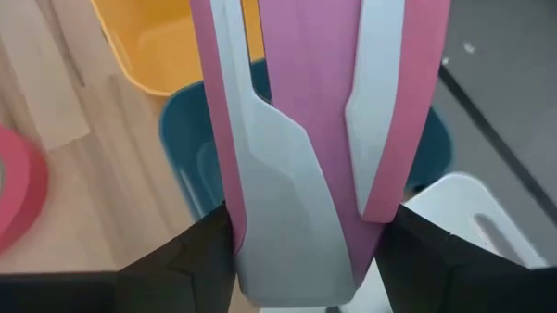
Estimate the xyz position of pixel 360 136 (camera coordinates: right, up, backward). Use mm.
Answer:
(21, 5, -75)

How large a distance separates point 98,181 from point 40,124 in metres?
0.081

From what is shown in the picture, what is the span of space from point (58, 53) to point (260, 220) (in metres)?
0.334

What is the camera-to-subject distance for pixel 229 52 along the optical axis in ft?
0.239

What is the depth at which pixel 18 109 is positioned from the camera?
27.9cm

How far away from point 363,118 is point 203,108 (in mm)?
196

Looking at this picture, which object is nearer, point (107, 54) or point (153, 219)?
point (153, 219)

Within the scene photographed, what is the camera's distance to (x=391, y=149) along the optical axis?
0.250ft

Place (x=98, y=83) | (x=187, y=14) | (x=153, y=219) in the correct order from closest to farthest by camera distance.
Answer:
1. (x=153, y=219)
2. (x=98, y=83)
3. (x=187, y=14)

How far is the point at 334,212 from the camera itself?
0.274 feet

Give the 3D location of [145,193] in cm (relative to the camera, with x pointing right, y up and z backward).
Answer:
(-12.1, -3.3, -27.1)

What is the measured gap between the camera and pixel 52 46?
305mm

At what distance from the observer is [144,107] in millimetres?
297

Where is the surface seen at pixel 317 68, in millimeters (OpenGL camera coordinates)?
(9, 21, -72)

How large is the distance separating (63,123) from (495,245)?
0.391 m

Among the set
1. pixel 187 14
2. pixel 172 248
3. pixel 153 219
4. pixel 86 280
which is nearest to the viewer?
pixel 86 280

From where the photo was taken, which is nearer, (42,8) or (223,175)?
(223,175)

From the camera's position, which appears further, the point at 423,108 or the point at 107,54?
the point at 107,54

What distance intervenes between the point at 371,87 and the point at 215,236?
5.2 centimetres

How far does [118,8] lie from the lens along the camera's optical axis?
0.905 ft

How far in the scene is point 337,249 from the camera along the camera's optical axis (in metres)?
0.087

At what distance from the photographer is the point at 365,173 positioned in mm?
78

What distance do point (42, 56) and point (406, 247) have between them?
37.3 centimetres
